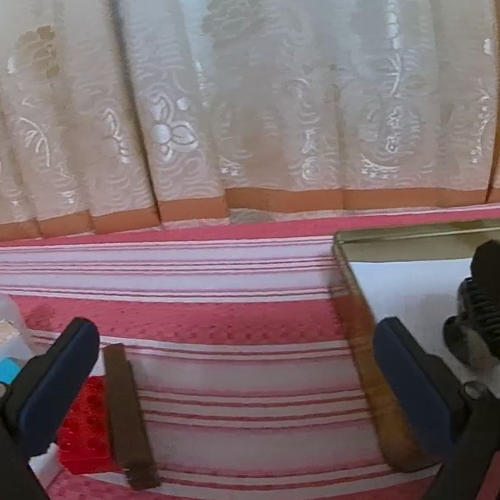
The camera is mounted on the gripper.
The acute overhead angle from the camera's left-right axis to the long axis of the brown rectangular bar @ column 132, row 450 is 66 deg.
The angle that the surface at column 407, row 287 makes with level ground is 6 deg.
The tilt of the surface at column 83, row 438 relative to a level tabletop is 3 deg.
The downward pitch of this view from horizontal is 29 deg.
